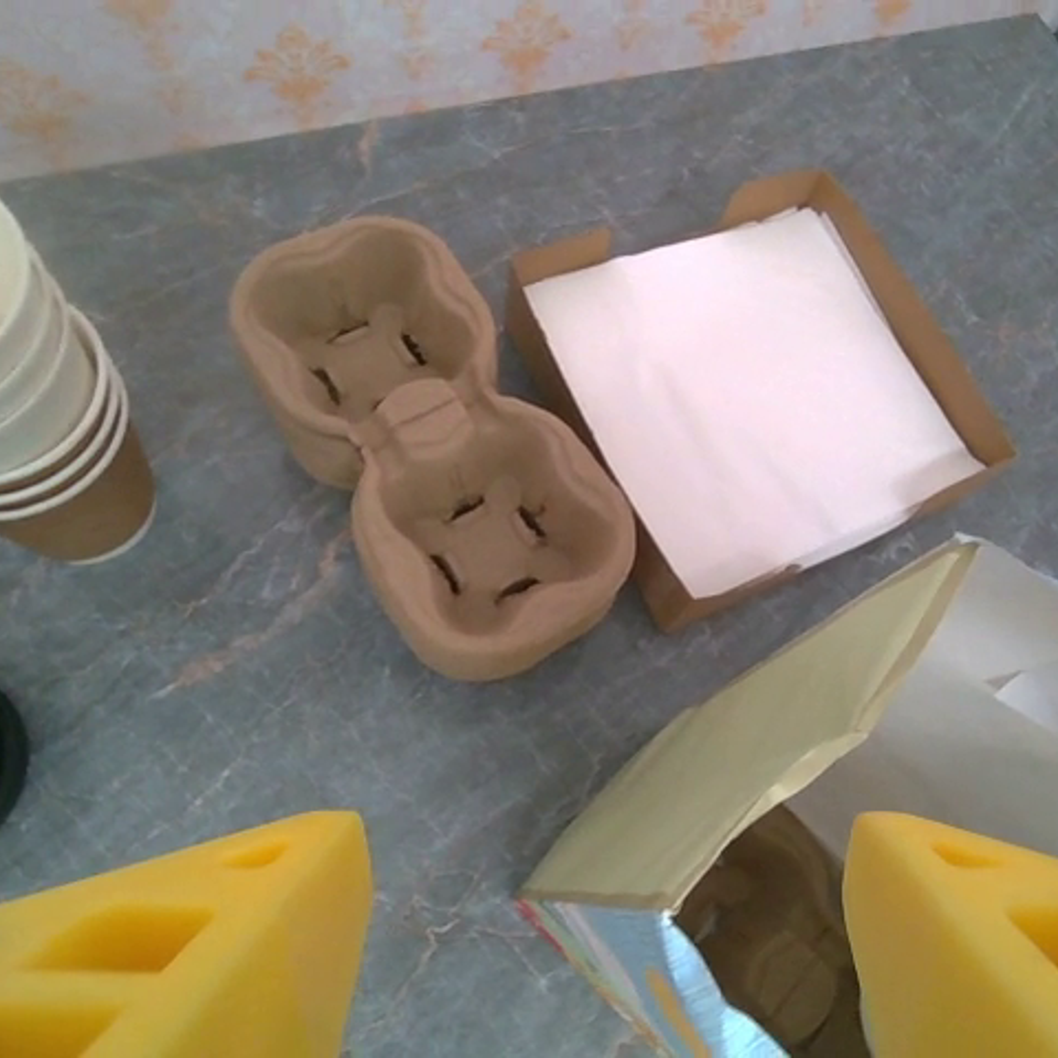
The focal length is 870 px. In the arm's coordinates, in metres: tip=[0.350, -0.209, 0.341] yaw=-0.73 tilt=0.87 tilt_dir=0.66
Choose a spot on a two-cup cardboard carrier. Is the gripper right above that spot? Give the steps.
Two-cup cardboard carrier: pixel (490, 527)
Where the gripper would land: (463, 888)
Offset right in the picture ≈ 0.001 m
Offset up in the picture ≈ 0.154 m
Picture right, in the arm's axes = (cos(yaw), sin(yaw)) = (cos(-0.73), sin(-0.73)) = (0.745, -0.667)
Picture up, in the arm's axes = (-sin(yaw), cos(yaw)) = (0.667, 0.745)
Move = offset right × picture right + offset up × picture up = 0.001 × (0.745, -0.667) + 0.154 × (0.667, 0.745) = (0.103, 0.114) m
New position = tip + move = (0.350, -0.209) + (0.103, 0.114) = (0.453, -0.095) m
Distance to move = √(0.103² + 0.114²) = 0.154 m
Lined up (within 0.02 m)? 0.154 ≥ 0.02, so no
